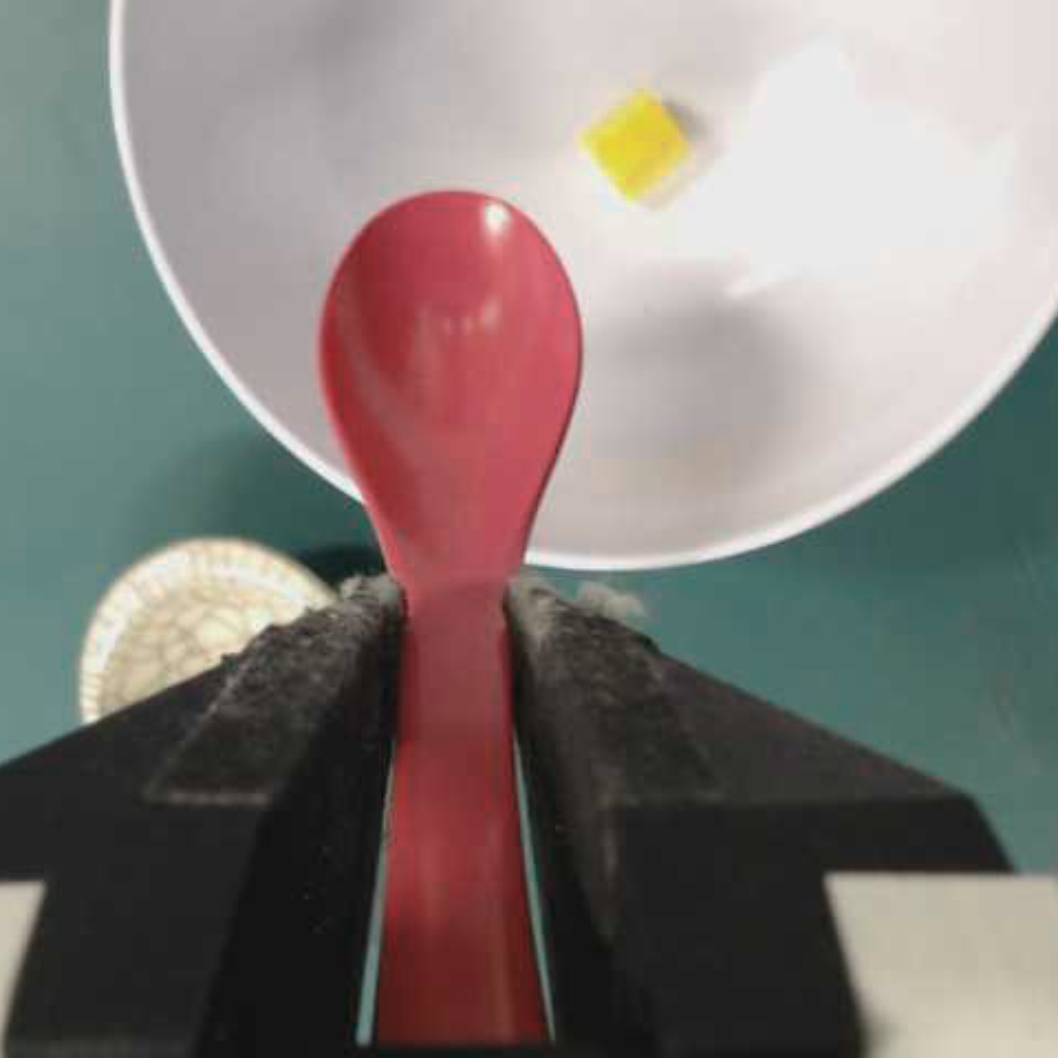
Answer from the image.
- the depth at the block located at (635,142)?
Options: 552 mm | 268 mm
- 268 mm
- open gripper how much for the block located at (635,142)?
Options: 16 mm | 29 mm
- 16 mm
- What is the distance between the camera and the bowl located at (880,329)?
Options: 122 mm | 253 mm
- 253 mm
